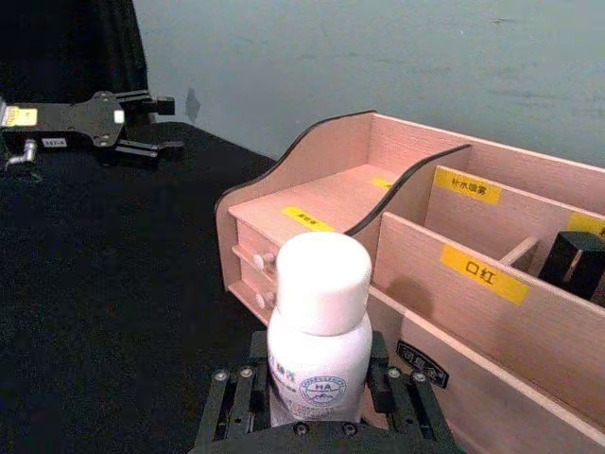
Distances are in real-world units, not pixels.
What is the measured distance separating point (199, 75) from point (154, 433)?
2.245 feet

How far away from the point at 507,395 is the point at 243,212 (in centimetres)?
21.2

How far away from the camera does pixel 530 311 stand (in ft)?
0.640

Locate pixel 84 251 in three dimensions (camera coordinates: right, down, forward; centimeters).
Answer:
(-23.1, 2.6, 39.6)

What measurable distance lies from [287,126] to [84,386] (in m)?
0.462

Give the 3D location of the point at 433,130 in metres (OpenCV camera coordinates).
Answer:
(0.118, -0.085, 0.329)

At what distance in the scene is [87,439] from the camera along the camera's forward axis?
223 millimetres

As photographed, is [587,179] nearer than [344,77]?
Yes

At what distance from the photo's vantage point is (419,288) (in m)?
0.250

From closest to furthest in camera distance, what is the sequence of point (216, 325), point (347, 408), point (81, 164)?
point (347, 408) → point (216, 325) → point (81, 164)

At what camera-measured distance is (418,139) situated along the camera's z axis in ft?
1.125

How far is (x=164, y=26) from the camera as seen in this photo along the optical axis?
78.2 cm

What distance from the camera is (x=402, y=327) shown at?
7.62 inches

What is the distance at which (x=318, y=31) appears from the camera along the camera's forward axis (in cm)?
49.4

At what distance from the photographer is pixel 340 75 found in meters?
0.490

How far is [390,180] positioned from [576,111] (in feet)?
0.544

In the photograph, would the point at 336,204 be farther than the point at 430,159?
Yes

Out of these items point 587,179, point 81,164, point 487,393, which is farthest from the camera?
point 81,164

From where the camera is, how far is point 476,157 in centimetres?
30.5

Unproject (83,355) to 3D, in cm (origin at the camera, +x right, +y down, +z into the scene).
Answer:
(-16.2, 9.6, 27.7)

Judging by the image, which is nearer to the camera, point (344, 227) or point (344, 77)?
point (344, 227)

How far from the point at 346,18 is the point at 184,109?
499 millimetres

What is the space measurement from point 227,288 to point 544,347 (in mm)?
244
